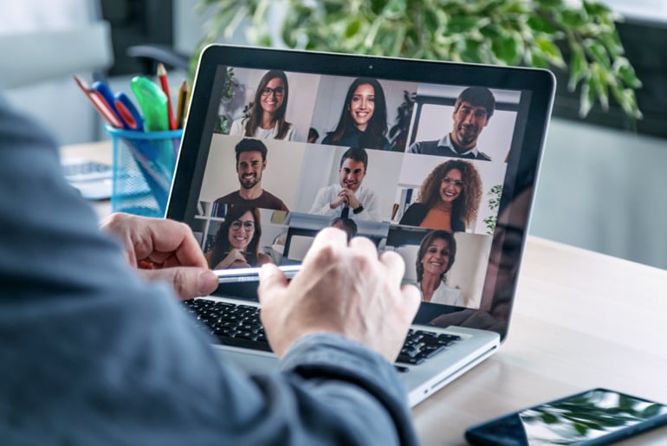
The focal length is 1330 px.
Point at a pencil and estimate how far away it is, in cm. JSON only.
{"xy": [166, 92], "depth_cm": 148.1}
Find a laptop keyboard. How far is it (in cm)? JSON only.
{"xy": [254, 335], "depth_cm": 120.2}
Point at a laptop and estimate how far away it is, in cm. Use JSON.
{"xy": [379, 193], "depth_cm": 126.1}
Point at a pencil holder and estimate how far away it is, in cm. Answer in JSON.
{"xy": [143, 170], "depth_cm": 147.3}
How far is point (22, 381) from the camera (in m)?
0.827
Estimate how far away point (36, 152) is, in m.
0.840
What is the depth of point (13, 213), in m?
0.824
